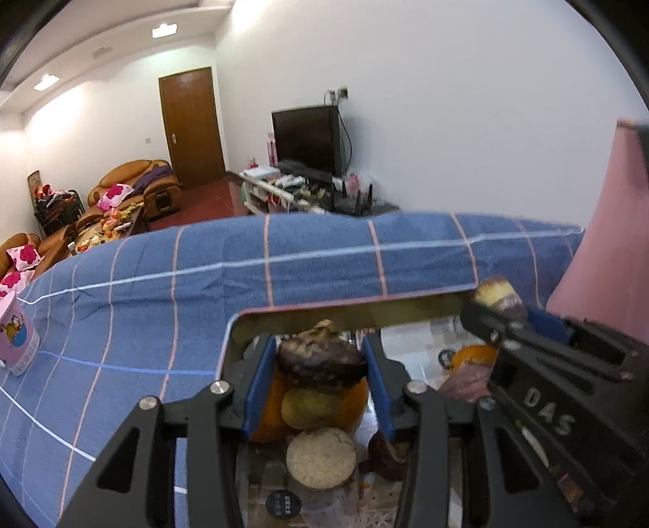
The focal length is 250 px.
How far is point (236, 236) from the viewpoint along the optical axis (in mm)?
209

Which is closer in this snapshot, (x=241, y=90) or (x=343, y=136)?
(x=343, y=136)

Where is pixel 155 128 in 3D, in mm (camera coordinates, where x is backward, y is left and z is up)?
(-2751, 2527, 2344)

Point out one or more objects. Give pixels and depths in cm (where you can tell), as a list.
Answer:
- mug (16, 337)
- television (306, 142): 146.0 cm
- bench (203, 276): 19.7 cm
- tray (406, 311): 16.8 cm

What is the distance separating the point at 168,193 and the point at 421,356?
10.745 ft

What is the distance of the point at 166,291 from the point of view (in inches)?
7.71

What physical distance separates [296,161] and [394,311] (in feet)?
5.688

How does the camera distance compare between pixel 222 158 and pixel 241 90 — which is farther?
pixel 222 158

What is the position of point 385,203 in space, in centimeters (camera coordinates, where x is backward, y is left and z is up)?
(-128.6, -37.8, 40.7)

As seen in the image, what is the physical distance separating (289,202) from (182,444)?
144.2cm

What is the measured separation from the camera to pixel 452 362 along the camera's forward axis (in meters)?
0.140

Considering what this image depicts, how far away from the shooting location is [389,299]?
0.158m

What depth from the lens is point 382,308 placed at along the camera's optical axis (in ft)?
0.535

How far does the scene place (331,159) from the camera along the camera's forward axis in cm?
134.7

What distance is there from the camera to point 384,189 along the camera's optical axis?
1288 millimetres

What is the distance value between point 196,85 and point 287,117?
2.889 meters

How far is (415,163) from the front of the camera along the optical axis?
104.6 centimetres
